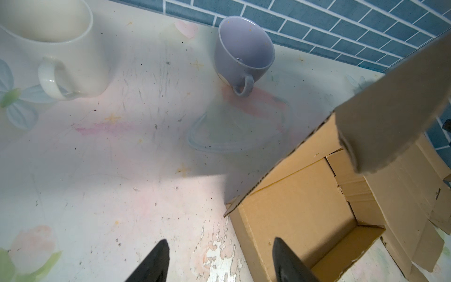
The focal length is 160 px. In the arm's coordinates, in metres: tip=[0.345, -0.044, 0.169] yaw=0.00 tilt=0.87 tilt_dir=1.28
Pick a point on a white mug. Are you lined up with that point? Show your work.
White mug: at (49, 26)
Where the gripper would land if it went straight down: (182, 229)
Gap right in the image ≈ -0.192 m
Gap up in the image ≈ 0.230 m
Image right, in the arm's axes = (cos(yaw), sin(yaw)) = (cos(0.00), sin(0.00)) = (1.000, 0.000)
Image up, in the arm's axes = (-sin(yaw), cos(yaw)) = (0.000, 1.000)
Move = gap right * image right + gap up * image up = -0.192 * (1.000, 0.000) + 0.230 * (0.000, 1.000) = (-0.192, 0.230) m
Goal = tip + move = (0.345, -0.044) + (-0.192, 0.230) = (0.153, 0.186) m
Length of the move = sqrt((-0.192)^2 + 0.230^2) = 0.300 m
Lined up (within 0.02 m)? 0.300 >= 0.02, so no
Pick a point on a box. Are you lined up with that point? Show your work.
Box: at (295, 207)
Where the gripper would land if it went straight down: (182, 229)
Gap right in the image ≈ 0.211 m
Gap up in the image ≈ 0.031 m
Image right, in the arm's axes = (cos(yaw), sin(yaw)) = (cos(0.00), sin(0.00)) = (1.000, 0.000)
Image up, in the arm's axes = (-sin(yaw), cos(yaw)) = (0.000, 1.000)
Move = gap right * image right + gap up * image up = 0.211 * (1.000, 0.000) + 0.031 * (0.000, 1.000) = (0.211, 0.031) m
Goal = tip + move = (0.345, -0.044) + (0.211, 0.031) = (0.556, -0.013) m
Length of the move = sqrt(0.211^2 + 0.031^2) = 0.213 m
Lined up (within 0.02 m)? 0.213 >= 0.02, so no
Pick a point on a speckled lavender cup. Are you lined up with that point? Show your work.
Speckled lavender cup: at (245, 54)
Where the gripper would land if it went straight down: (182, 229)
Gap right in the image ≈ 0.110 m
Gap up in the image ≈ 0.337 m
Image right, in the arm's axes = (cos(yaw), sin(yaw)) = (cos(0.00), sin(0.00)) = (1.000, 0.000)
Image up, in the arm's axes = (-sin(yaw), cos(yaw)) = (0.000, 1.000)
Move = gap right * image right + gap up * image up = 0.110 * (1.000, 0.000) + 0.337 * (0.000, 1.000) = (0.110, 0.337) m
Goal = tip + move = (0.345, -0.044) + (0.110, 0.337) = (0.455, 0.293) m
Length of the move = sqrt(0.110^2 + 0.337^2) = 0.354 m
Lined up (within 0.02 m)? 0.354 >= 0.02, so no
